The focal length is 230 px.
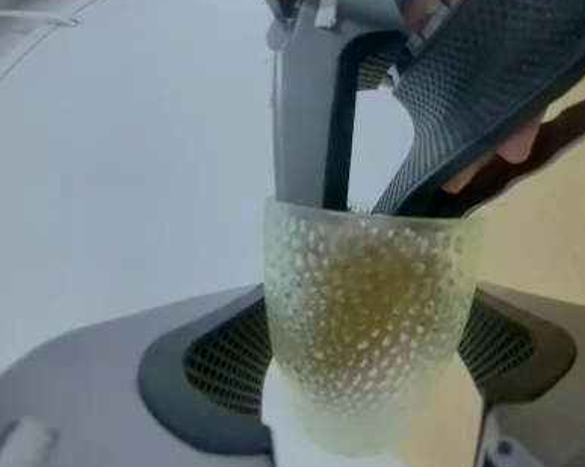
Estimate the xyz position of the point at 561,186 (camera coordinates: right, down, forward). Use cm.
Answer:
(30.0, -3.1, 14.3)

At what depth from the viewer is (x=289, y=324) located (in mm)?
58

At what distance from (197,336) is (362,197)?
1.826 feet

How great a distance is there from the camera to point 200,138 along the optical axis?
53.0cm

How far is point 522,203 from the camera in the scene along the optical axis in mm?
195

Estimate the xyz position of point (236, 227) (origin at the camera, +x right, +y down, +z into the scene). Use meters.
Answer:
(-0.116, -0.011, 0.496)

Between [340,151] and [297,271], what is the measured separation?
0.046 metres

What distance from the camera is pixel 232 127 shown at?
550 millimetres

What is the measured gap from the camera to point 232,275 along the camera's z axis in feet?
1.546

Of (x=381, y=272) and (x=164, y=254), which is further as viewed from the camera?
(x=164, y=254)

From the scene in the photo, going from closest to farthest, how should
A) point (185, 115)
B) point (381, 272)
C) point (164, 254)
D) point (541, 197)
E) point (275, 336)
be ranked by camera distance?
point (381, 272)
point (275, 336)
point (541, 197)
point (164, 254)
point (185, 115)

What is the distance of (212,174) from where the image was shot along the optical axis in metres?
0.515

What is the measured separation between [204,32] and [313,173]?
92.5cm

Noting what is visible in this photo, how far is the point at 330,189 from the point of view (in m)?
0.079

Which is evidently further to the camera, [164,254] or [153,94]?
[153,94]

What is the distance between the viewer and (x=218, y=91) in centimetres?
57.1

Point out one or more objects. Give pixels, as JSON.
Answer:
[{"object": "bumpy see-through cup", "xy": [363, 322]}]
